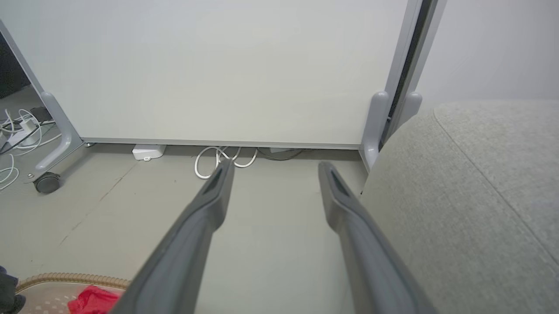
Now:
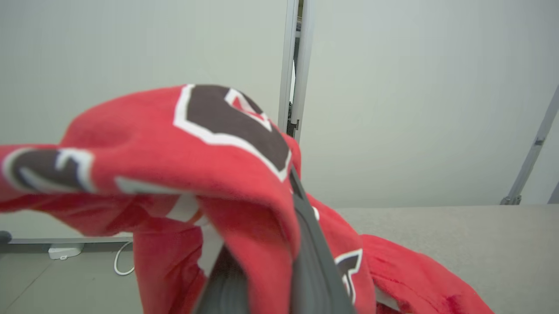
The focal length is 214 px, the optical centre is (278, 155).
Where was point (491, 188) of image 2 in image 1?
out of view
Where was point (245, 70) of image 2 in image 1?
out of view
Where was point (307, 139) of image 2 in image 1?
out of view
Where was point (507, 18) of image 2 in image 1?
out of view
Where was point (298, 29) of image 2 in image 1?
out of view
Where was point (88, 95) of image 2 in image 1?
out of view
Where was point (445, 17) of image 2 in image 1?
out of view
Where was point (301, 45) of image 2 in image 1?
out of view
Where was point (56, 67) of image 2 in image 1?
out of view
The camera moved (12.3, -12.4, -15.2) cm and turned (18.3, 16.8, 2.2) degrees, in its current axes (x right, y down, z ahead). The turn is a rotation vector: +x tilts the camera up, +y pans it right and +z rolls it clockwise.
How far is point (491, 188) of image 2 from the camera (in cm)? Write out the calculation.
Match in image 1: out of view, so can't triangulate
Depth: about 93.9 cm
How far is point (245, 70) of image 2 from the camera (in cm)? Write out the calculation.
Match in image 1: out of view, so can't triangulate
Depth: about 59.1 cm
